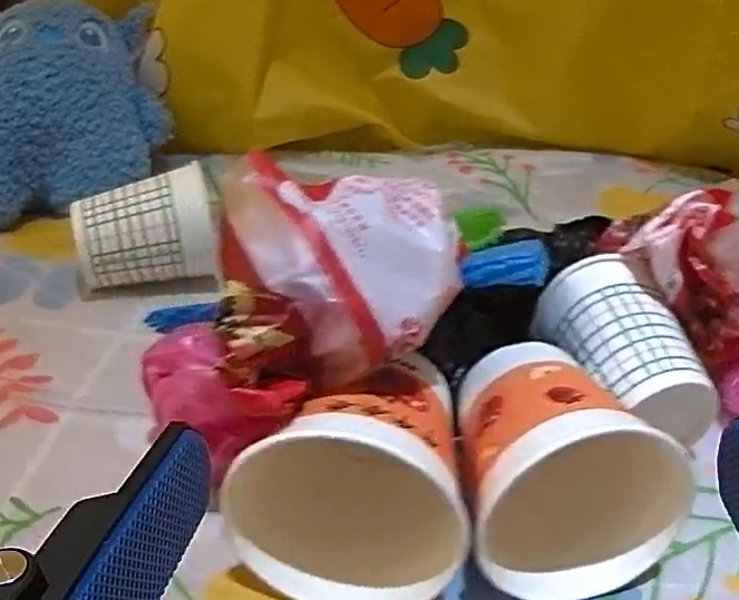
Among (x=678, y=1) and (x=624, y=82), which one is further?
(x=624, y=82)

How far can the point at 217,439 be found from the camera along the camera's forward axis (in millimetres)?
212

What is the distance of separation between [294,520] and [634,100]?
1.562 ft

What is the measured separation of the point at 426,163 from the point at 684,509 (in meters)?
0.401

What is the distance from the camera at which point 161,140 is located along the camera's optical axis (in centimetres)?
48.8

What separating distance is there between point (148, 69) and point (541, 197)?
1.085 feet

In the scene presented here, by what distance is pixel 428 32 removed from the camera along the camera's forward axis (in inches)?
22.35

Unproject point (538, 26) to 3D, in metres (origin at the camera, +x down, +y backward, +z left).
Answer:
(-0.230, -0.524, -0.139)

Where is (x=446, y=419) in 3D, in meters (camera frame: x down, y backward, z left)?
(0.040, -0.227, -0.025)

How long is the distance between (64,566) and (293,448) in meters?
0.104

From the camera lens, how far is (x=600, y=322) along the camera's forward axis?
0.267 meters

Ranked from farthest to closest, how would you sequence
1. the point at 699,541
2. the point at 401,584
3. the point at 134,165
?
1. the point at 134,165
2. the point at 699,541
3. the point at 401,584

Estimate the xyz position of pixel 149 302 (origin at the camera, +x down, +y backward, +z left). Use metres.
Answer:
(0.003, -0.364, 0.122)

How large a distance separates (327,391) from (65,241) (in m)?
0.285

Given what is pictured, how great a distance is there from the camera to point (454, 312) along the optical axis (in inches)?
10.88

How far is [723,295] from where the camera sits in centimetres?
26.4

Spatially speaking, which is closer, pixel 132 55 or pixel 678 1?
pixel 678 1

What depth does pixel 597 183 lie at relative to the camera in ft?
1.755

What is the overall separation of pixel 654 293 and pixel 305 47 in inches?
14.75

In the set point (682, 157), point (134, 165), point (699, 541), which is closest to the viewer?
point (699, 541)

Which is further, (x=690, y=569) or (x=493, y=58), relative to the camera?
(x=493, y=58)

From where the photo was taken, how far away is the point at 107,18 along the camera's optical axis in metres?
0.495

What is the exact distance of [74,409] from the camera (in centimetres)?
28.0
